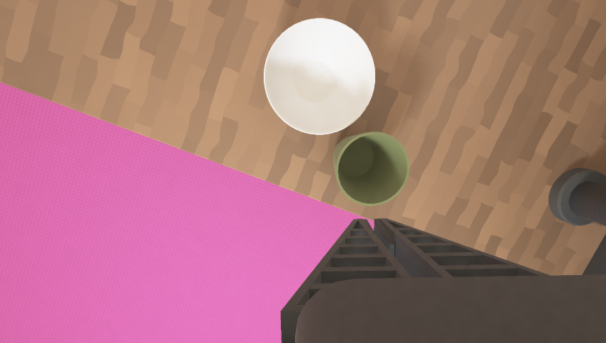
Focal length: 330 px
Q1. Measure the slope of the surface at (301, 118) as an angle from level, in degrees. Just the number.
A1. 55

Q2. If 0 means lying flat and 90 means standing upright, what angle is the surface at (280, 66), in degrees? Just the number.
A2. 52

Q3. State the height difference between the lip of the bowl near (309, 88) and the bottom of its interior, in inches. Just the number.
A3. 2.5

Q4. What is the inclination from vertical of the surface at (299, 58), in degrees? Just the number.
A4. 47

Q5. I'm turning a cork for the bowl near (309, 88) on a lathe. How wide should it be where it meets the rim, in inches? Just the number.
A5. 5.3

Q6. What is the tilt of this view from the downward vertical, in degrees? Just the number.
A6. 12

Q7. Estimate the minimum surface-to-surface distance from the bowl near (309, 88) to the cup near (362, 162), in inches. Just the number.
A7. 0.6

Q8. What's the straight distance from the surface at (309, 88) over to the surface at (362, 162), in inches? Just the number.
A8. 5.2

